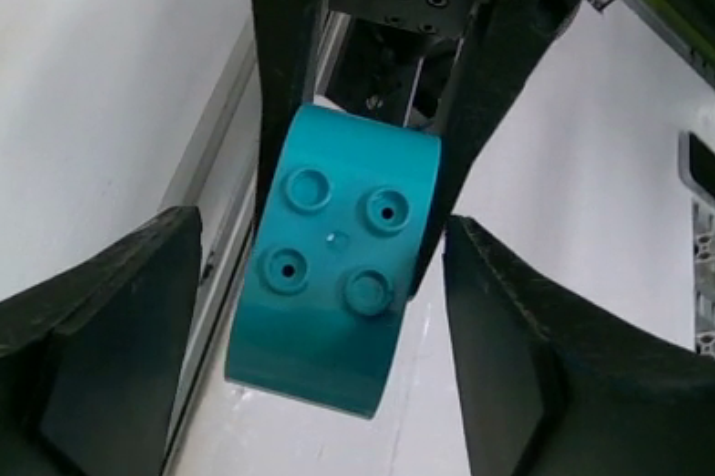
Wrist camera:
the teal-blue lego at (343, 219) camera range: 144 millimetres.
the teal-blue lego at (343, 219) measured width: 31 millimetres.
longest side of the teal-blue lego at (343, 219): 59 millimetres.
